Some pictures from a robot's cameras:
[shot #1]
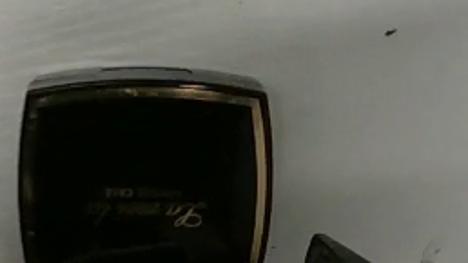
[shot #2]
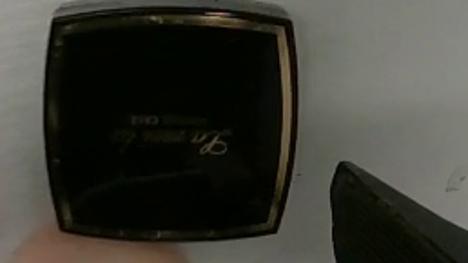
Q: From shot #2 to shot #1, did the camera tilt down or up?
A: Up
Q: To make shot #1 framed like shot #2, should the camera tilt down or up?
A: Down
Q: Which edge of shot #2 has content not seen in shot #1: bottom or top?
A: Bottom
